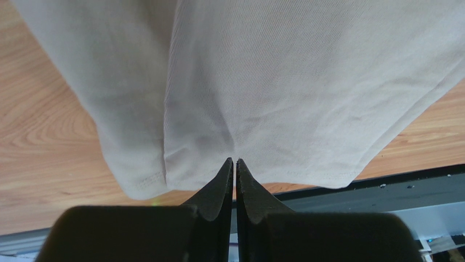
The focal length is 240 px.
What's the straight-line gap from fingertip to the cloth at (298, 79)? I'd put it at 63 millimeters.
